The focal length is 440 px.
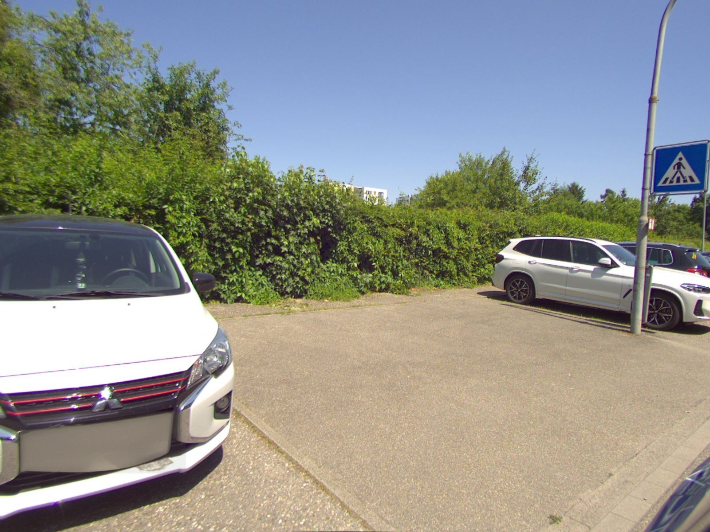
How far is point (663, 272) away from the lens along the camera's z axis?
8.66 metres

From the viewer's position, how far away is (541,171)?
1887 cm

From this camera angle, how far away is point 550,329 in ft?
25.1

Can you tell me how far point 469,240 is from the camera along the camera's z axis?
13.2 meters

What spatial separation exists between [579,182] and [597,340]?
268ft

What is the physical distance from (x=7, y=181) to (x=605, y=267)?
424 inches

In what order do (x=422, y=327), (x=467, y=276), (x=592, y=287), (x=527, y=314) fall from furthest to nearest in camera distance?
1. (x=467, y=276)
2. (x=592, y=287)
3. (x=527, y=314)
4. (x=422, y=327)

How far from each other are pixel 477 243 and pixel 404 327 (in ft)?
23.8

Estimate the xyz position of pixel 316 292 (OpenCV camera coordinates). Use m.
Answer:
(-0.80, 0.53, 9.22)

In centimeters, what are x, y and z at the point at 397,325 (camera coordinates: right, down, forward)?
(68, 92, 711)

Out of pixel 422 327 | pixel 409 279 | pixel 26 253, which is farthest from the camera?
pixel 409 279

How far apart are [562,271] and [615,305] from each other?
1247mm

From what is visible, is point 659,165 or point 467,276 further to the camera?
point 467,276

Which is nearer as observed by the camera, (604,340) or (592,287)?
(604,340)

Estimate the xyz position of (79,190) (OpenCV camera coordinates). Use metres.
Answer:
(-4.21, -1.11, 6.64)

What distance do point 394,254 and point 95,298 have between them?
29.4 feet

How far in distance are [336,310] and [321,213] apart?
2570mm

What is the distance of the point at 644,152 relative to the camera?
7724 mm

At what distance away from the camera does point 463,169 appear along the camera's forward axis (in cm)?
1916

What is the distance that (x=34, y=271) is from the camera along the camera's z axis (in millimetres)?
3785

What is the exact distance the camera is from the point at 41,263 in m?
3.84

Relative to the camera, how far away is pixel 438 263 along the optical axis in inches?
496
